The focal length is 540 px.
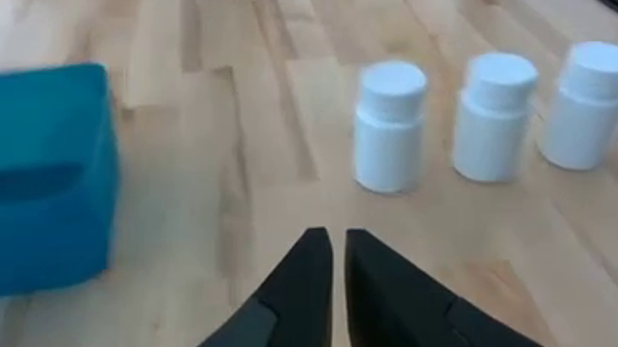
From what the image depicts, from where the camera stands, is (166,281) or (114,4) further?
(114,4)

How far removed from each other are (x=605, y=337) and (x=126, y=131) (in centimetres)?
36.2

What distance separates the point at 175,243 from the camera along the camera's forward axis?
0.336 meters

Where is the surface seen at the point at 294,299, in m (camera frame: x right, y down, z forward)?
(-0.002, 0.017, 0.074)

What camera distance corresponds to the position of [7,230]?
0.264 metres

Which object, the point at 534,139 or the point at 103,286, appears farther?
the point at 534,139

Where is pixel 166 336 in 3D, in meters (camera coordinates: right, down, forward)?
(-0.076, 0.086, 0.284)

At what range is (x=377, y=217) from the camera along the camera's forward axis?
0.351 metres

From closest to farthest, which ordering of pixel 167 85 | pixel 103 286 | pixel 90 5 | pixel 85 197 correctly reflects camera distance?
pixel 85 197 < pixel 103 286 < pixel 167 85 < pixel 90 5

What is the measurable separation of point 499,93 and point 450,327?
0.884ft

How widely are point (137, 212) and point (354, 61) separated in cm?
26.3

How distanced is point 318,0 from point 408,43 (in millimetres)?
142

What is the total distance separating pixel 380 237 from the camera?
13.26 inches

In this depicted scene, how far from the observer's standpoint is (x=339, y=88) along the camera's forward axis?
0.482 metres

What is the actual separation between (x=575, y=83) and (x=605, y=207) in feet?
0.280

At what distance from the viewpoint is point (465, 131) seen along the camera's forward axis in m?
0.342

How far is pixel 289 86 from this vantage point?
1.599ft

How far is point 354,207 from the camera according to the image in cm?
35.9

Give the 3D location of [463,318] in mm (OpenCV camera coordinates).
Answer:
(20, 19, 70)

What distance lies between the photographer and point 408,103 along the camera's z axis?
1.005 ft

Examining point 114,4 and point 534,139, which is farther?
point 114,4

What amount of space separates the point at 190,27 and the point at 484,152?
1.230ft

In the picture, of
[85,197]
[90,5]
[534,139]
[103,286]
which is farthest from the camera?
[90,5]
